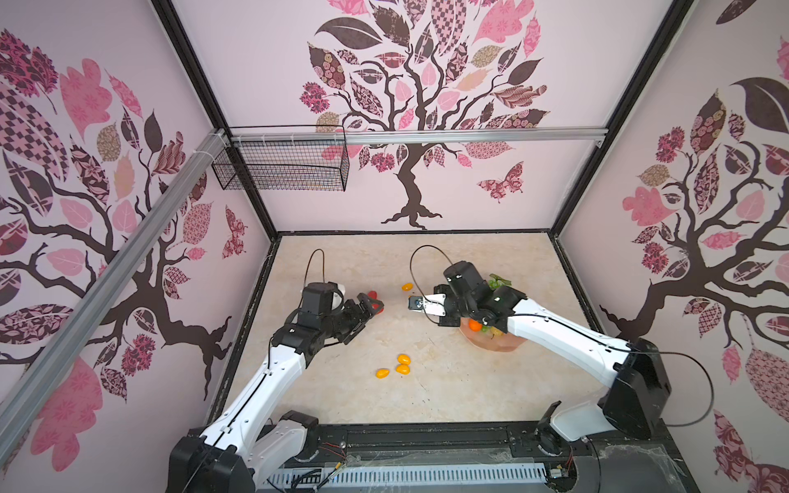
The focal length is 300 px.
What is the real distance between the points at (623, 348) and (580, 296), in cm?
71.4
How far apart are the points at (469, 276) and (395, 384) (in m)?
0.44
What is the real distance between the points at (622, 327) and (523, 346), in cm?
35.0
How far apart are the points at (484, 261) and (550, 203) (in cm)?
37.4
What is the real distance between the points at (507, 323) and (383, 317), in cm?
51.1
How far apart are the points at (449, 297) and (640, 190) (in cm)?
64.4
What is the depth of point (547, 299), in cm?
102.8
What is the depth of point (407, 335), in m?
0.95
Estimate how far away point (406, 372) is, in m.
0.86
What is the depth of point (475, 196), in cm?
116.4
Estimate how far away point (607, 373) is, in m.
0.44
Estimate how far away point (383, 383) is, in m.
0.86
